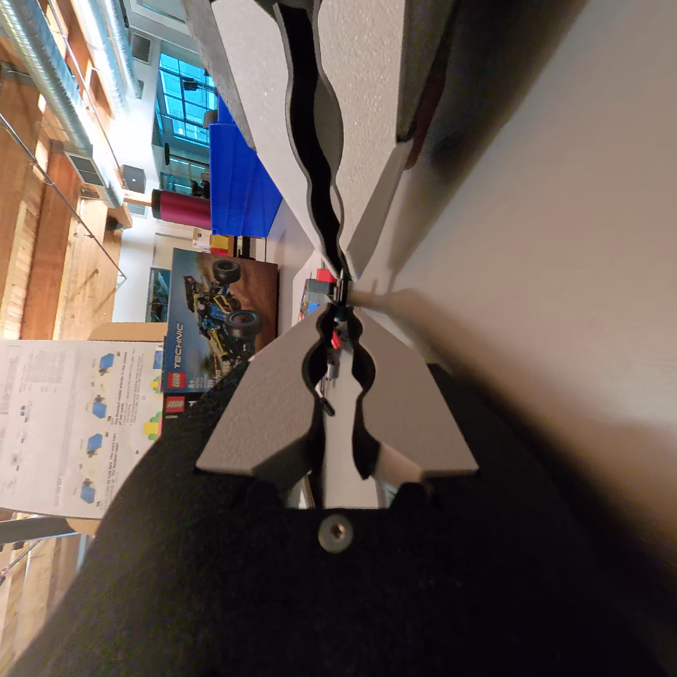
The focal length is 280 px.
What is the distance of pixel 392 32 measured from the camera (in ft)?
0.246

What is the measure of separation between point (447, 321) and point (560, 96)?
2.81 inches

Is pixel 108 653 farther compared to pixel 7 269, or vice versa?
pixel 7 269

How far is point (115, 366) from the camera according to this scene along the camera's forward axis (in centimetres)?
48.4

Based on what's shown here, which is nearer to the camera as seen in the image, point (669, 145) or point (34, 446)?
point (669, 145)

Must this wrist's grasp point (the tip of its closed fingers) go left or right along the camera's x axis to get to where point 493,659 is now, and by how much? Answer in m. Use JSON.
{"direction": "right", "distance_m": 0.021}

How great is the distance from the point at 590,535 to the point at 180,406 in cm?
40.0

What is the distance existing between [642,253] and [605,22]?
0.060 m

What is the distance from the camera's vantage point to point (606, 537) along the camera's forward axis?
0.064 meters

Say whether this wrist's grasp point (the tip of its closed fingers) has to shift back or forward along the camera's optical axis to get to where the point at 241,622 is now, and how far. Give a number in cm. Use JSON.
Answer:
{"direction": "back", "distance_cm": 11.2}

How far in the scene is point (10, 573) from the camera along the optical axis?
3878 mm

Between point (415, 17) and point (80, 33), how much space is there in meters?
8.278

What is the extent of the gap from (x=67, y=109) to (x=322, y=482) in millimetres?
5583

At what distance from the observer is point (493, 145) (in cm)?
9.7

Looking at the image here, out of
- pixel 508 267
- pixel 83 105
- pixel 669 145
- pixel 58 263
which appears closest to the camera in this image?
pixel 669 145

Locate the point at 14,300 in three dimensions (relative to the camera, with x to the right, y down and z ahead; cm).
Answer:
(-461.5, -53.6, 405.2)

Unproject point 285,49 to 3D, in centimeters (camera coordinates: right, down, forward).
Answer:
(-1.6, -8.9, 8.8)

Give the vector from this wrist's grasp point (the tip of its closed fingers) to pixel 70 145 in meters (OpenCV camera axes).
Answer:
(-3.859, -2.772, 3.940)

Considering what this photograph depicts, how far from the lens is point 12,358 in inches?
20.41

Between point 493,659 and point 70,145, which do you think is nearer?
point 493,659

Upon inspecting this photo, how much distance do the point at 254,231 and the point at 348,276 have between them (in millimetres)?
478

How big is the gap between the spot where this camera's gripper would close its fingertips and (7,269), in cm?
513.9

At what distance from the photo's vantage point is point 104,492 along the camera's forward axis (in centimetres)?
45.6

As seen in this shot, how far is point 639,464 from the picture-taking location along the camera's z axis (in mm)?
60

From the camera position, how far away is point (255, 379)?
0.089 meters

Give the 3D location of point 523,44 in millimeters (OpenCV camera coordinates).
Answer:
(58, -93, 90)

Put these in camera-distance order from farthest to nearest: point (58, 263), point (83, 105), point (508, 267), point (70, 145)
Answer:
point (58, 263), point (70, 145), point (83, 105), point (508, 267)
